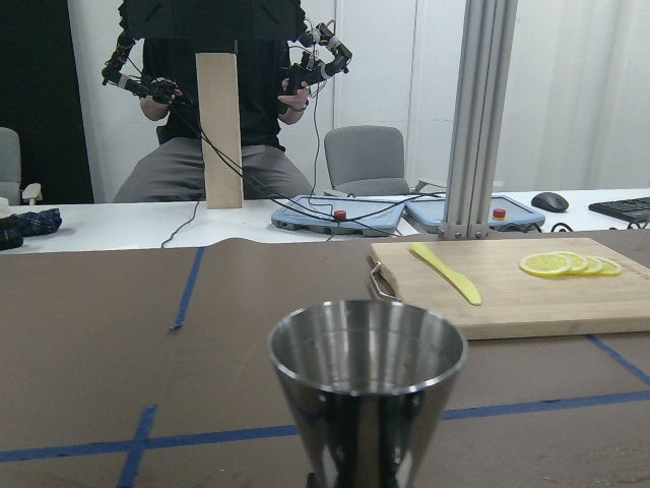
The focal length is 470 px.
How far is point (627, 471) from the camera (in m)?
0.301
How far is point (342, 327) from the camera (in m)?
0.144
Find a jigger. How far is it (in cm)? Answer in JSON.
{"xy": [367, 368], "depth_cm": 14.4}
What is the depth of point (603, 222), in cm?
119.1
